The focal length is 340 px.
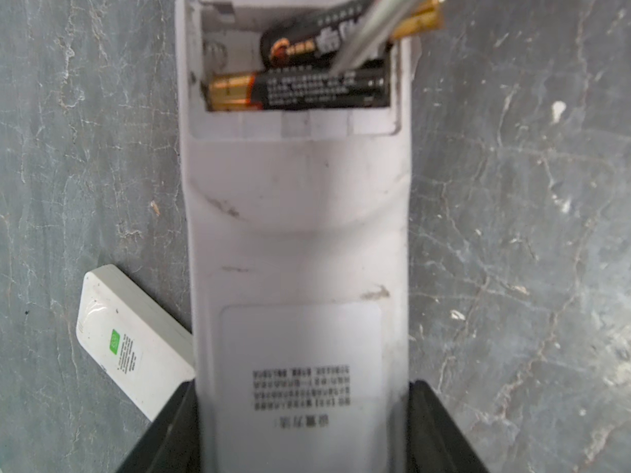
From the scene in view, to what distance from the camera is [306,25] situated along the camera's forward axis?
77 millimetres

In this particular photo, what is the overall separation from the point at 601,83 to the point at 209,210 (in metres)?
0.114

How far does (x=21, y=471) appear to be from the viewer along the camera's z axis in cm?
35.7

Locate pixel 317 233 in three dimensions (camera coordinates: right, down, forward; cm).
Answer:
(0.0, -0.1, 8.2)

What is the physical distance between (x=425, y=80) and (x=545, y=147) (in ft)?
0.140

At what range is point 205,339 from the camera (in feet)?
0.281

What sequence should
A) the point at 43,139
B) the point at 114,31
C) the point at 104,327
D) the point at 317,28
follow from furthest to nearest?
the point at 43,139 → the point at 104,327 → the point at 114,31 → the point at 317,28

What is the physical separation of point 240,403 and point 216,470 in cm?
1.7

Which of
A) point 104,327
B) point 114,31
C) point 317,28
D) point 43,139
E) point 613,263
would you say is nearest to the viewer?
point 317,28

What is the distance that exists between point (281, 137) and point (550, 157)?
8.6cm

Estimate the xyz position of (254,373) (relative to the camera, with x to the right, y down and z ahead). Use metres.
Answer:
(-0.015, 0.031, 0.086)

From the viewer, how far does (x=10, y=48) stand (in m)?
0.226

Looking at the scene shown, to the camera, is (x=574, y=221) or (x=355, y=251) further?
(x=574, y=221)

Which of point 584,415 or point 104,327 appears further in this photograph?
point 104,327

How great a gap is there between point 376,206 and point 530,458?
0.112 m

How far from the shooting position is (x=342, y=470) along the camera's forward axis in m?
0.089

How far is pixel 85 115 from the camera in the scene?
204 millimetres

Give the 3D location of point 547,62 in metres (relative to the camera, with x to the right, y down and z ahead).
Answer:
(0.070, -0.049, 0.103)

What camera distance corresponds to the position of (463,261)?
12.6 centimetres

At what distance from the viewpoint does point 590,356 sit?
0.379ft

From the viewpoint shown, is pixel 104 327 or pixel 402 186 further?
pixel 104 327

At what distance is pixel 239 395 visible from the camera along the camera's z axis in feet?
0.285

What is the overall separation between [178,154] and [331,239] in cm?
12.8
